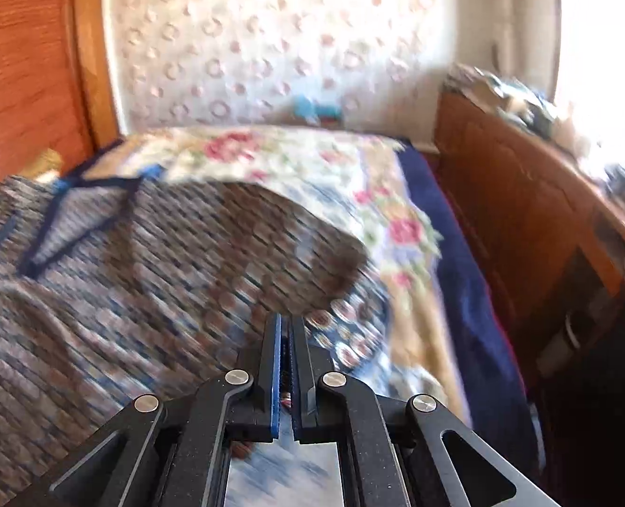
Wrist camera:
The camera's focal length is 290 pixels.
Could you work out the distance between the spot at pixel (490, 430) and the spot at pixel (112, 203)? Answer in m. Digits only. 0.649
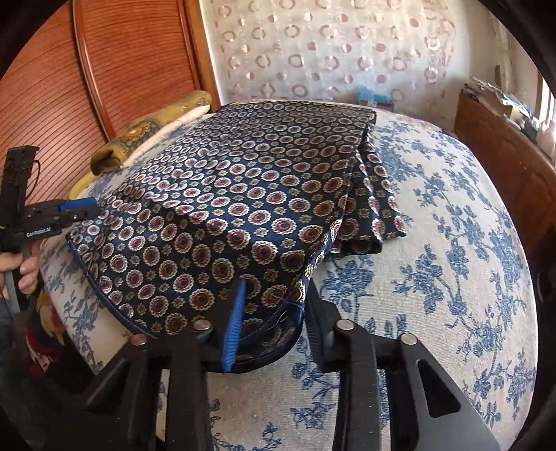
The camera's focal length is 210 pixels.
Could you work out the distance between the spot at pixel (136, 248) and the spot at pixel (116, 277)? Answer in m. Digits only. 0.030
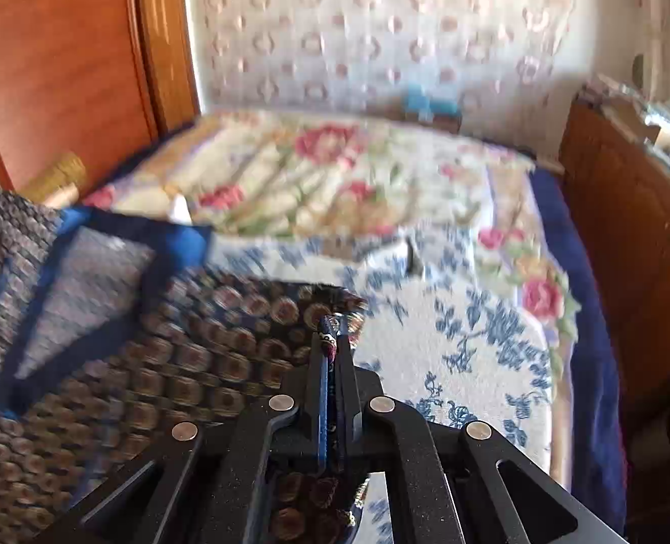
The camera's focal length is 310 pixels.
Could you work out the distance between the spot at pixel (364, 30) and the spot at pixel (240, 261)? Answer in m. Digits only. 1.753
